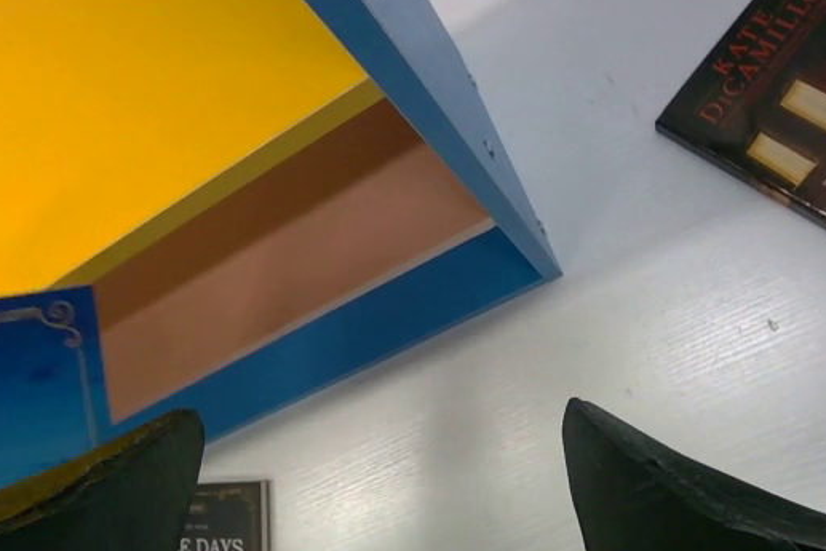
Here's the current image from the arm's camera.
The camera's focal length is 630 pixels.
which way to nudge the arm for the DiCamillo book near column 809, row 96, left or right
right

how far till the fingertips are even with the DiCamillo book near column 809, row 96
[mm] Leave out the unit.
260

